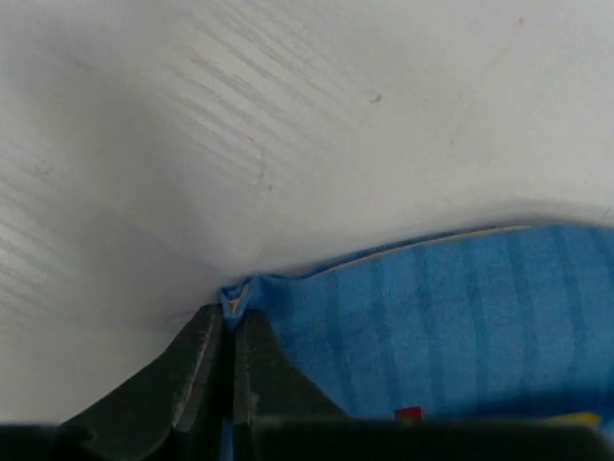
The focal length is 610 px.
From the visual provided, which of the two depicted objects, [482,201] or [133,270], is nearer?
[133,270]

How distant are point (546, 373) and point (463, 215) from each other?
4.5 cm

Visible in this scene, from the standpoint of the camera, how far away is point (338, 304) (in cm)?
14.8

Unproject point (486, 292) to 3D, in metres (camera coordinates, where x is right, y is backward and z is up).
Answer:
(0.045, -0.156, -0.015)

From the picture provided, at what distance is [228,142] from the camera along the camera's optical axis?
139 millimetres

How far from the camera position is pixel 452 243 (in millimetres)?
156

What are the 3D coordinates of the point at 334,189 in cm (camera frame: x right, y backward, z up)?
(0.6, -15.0, 1.0)

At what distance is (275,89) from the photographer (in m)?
0.14

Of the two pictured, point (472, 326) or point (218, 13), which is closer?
point (218, 13)

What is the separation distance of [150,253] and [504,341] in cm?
9.0

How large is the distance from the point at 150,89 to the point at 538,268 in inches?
4.12

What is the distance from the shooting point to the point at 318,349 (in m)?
0.15

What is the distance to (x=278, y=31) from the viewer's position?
0.14m

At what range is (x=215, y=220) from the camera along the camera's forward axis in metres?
0.14

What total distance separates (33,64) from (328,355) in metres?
0.09

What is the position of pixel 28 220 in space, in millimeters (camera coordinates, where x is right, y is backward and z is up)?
(-62, -131, 2)

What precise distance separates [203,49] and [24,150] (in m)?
0.04

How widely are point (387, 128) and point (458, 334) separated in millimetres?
54

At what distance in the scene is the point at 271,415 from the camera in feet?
0.26

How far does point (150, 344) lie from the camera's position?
147 millimetres
